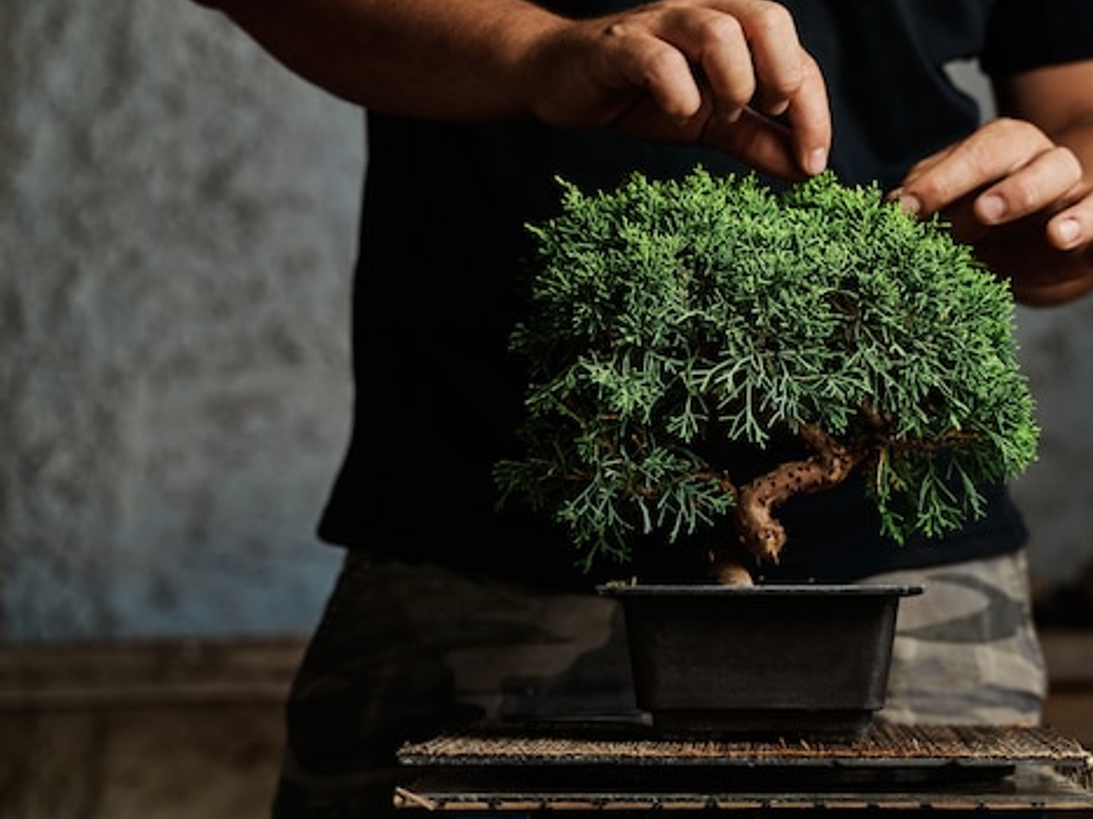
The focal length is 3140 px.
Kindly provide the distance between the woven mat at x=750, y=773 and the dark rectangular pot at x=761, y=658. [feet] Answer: In the real scene, the woven mat at x=750, y=773 and the dark rectangular pot at x=761, y=658 are separated by 0.3 feet, point to point.
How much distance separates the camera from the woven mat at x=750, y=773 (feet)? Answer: The camera depth at the woven mat at x=750, y=773 is 5.0 feet.
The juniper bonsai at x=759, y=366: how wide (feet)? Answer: The juniper bonsai at x=759, y=366 is approximately 0.8 feet in width.
